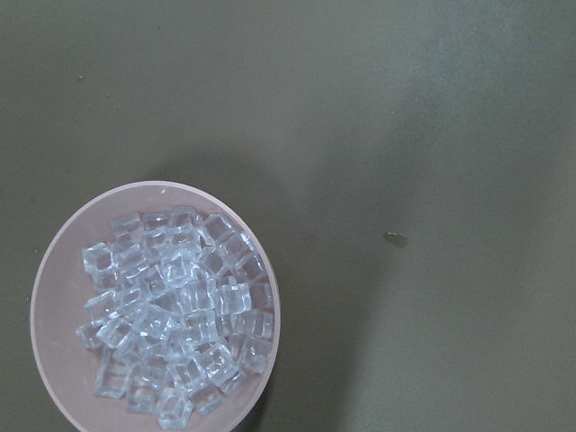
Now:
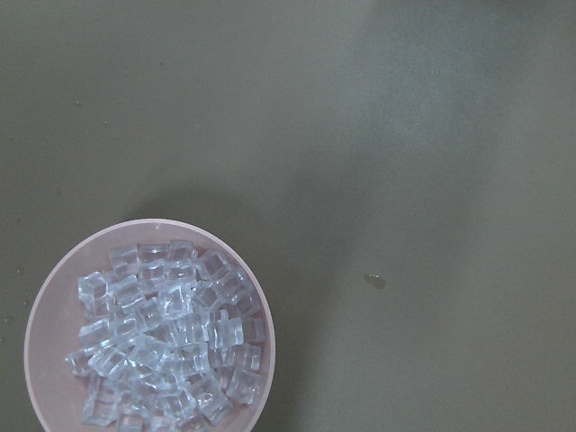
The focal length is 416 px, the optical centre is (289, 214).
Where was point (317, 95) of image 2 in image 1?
[322, 43]
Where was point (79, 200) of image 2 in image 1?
[87, 175]
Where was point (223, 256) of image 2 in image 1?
[226, 219]
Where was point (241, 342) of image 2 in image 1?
[249, 308]
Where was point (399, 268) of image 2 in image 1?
[422, 224]
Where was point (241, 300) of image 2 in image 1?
[247, 264]
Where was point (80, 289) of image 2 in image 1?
[85, 261]
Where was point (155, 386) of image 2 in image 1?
[164, 357]
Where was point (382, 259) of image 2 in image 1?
[402, 216]
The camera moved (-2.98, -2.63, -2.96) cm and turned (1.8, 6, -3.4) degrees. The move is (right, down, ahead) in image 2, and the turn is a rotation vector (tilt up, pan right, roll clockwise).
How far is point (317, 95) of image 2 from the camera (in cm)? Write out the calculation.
In image 1: (322, 43)
Lens distortion: small
Without the rotation = (322, 43) rotated by (-1.8, -6, 3.4) degrees = (288, 60)
Parallax in y = 60 − 95 = -35 px
Pixels from centre = 60 − 214 = -154 px
Depth = (focal length × move down − pixels from centre × move ahead) / parallax = (416 × (-2.63) − (-154) × (-2.96)) / (-35) = (-1094.08 − 455.84) / (-35) = -1549.92 / (-35) = 44.3 cm
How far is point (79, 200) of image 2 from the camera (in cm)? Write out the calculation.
In image 1: (87, 175)
Lens distortion: small
Without the rotation = (87, 175) rotated by (-1.8, -6, 3.4) degrees = (33, 172)
Parallax in x = 33 − 79 = -46 px
Pixels from centre = 33 − 289 = -256 px
Depth = (focal length × move right − pixels from centre × move ahead) / parallax = (416 × (-2.98) − (-256) × (-2.96)) / (-46) = (-1239.68 − 757.76) / (-46) = -1997.44 / (-46) = 43.4 cm
